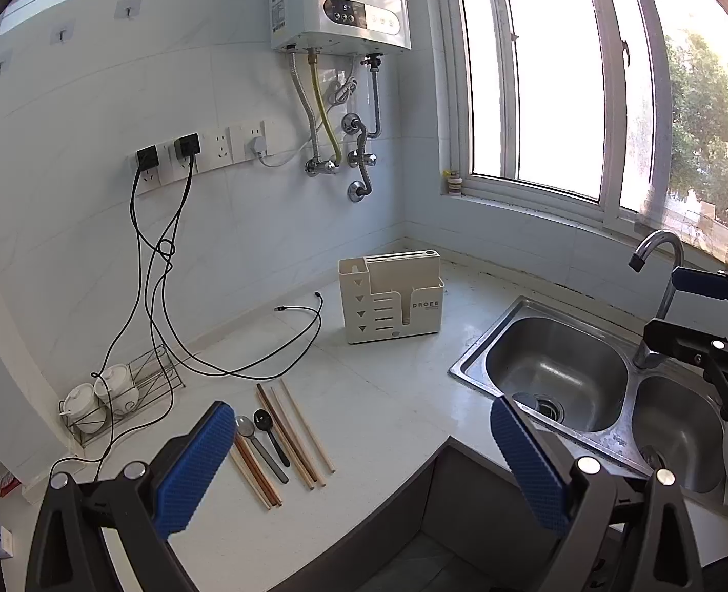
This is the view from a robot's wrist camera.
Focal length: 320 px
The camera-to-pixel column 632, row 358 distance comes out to 538 mm.
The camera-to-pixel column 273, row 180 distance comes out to 711 mm.
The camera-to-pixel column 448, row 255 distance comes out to 1021 mm.
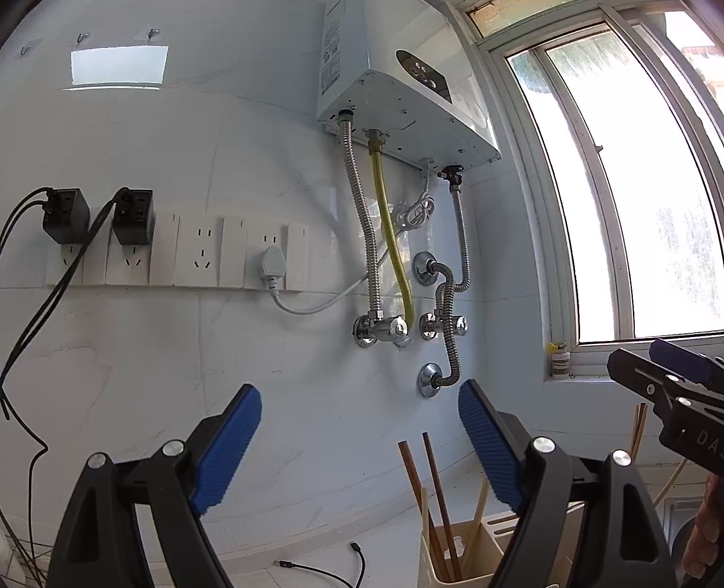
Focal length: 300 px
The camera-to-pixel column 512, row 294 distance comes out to 617 mm.
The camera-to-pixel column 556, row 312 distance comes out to 582 mm.
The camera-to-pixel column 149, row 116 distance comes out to 273 mm.
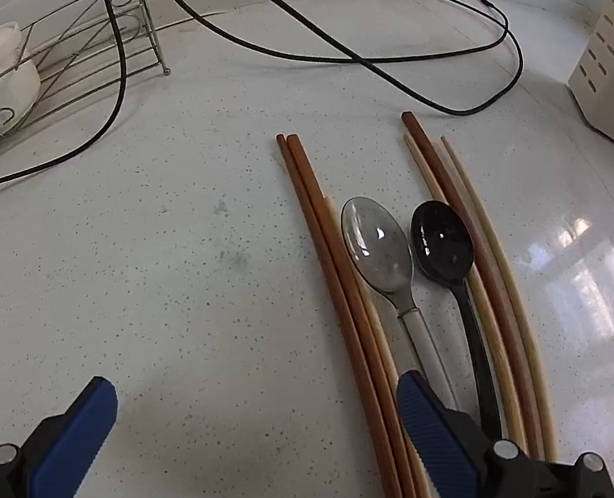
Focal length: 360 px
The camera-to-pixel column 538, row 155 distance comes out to 220 mm.
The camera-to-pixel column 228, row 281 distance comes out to 165 mm.
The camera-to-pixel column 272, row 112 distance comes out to 220 mm.
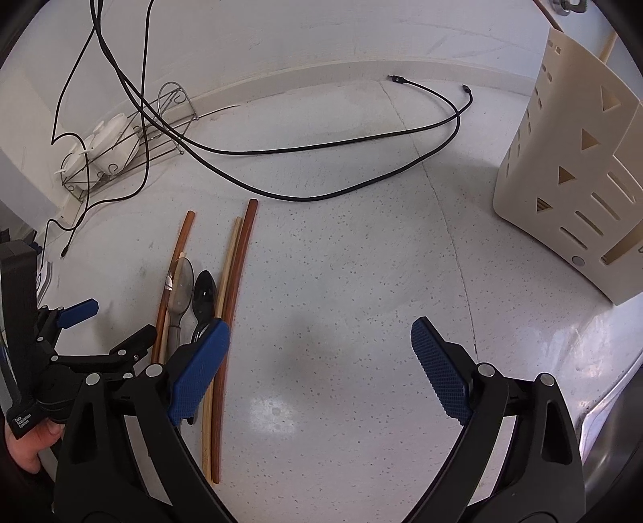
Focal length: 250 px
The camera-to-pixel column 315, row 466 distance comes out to 122 mm.
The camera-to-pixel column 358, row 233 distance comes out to 193 mm.
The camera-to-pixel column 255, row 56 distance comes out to 264 mm.
